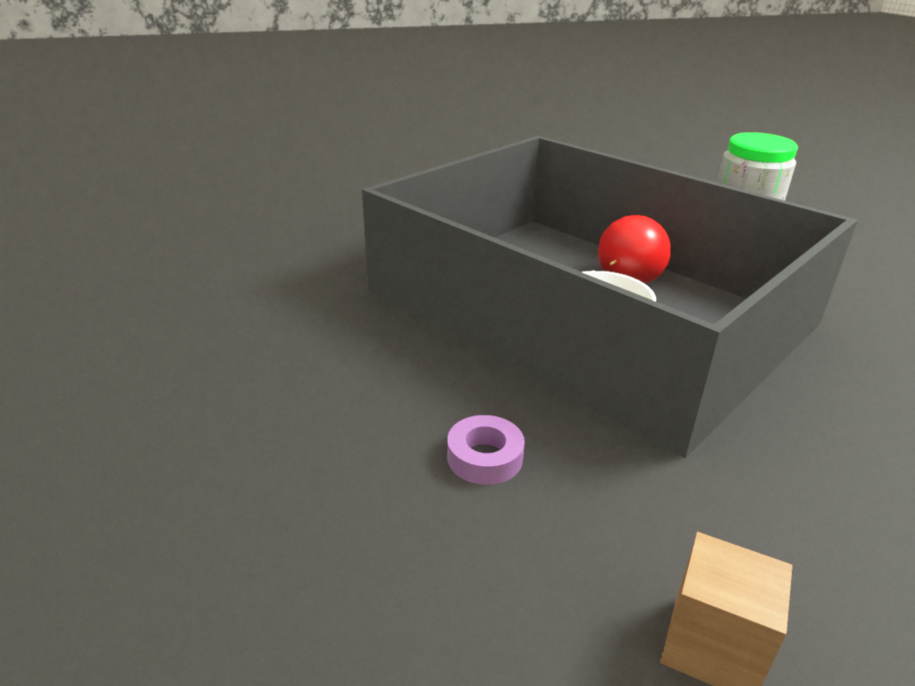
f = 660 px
Q: I want the one farther from the camera, the point at (142, 298) or the block at pixel (728, 614).
A: point at (142, 298)
Q: Is the point at (894, 539) further back in the scene than the point at (705, 173)? True or false?
A: False.
Q: Who is nearer to the camera, the point at (696, 37) or the point at (602, 238)?
A: point at (602, 238)
Q: hey which is further back, the point at (605, 25) or the point at (616, 313)
A: point at (605, 25)
Q: Any idea how far the point at (705, 173) is from the block at pixel (728, 614) in m? Number only.
A: 0.946
Q: Find the real distance, not the image one, between the point at (605, 25) and the point at (602, 238). (Unit: m) Number only.
A: 2.282
